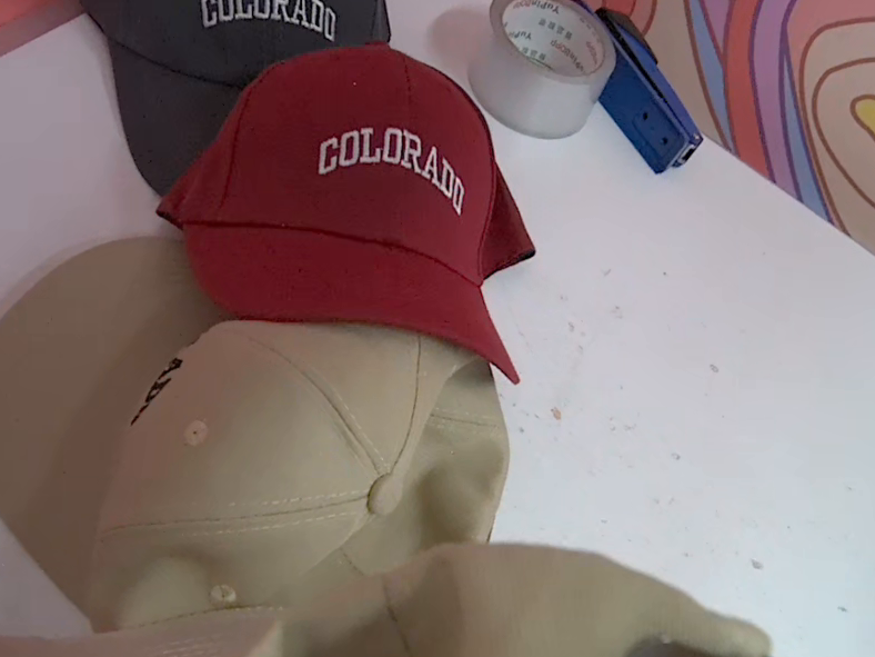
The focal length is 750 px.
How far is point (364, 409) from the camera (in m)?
0.279
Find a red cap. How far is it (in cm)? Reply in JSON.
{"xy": [341, 208], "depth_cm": 35.2}
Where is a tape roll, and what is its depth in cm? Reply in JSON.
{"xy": [547, 56], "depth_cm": 55.0}
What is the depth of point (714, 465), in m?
0.444
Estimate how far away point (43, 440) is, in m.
0.333
